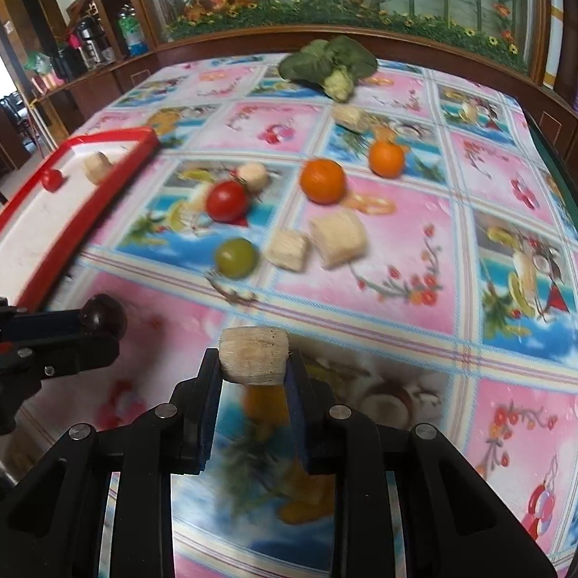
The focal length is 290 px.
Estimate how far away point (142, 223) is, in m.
0.238
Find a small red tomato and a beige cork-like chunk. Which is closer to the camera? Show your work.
Small red tomato: pixel (227, 202), depth ≈ 20.0 cm
Beige cork-like chunk: pixel (252, 354), depth ≈ 10.7 cm
Comparison: 10.7 < 20.0
Closer: beige cork-like chunk
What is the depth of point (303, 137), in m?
0.266
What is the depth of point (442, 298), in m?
0.155
